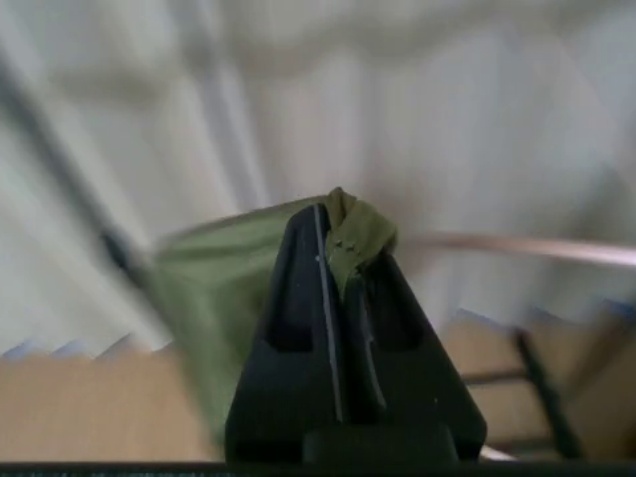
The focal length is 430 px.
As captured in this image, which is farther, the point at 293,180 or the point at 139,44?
the point at 293,180

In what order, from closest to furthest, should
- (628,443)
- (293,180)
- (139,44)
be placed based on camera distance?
(139,44) → (293,180) → (628,443)

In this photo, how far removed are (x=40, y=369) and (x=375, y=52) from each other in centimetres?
138.2

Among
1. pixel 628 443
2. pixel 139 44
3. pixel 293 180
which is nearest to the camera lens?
pixel 139 44

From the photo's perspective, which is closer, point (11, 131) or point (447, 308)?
point (11, 131)

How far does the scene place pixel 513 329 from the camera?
48.62 inches

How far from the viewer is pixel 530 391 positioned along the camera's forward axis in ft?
3.710

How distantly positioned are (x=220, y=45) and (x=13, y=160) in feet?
1.435

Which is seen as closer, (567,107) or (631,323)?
(567,107)

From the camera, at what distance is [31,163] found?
724 millimetres

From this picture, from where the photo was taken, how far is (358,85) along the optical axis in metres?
0.651

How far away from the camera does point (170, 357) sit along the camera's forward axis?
1.299 metres

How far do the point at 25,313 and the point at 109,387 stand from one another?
32.7 cm

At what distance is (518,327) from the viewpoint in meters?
1.235

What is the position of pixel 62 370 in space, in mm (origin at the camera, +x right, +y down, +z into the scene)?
(-811, 420, 1307)

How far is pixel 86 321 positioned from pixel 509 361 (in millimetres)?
1191

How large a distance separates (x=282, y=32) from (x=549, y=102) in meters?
0.451

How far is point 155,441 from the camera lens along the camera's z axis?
3.766ft

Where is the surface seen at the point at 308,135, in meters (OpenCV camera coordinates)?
(-0.018, -0.179, 0.744)

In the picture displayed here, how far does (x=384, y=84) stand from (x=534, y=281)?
0.690 m

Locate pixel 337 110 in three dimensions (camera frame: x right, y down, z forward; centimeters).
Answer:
(3.0, -19.9, 66.6)

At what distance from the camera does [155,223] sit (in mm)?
847

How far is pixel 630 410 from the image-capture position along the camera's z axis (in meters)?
1.095
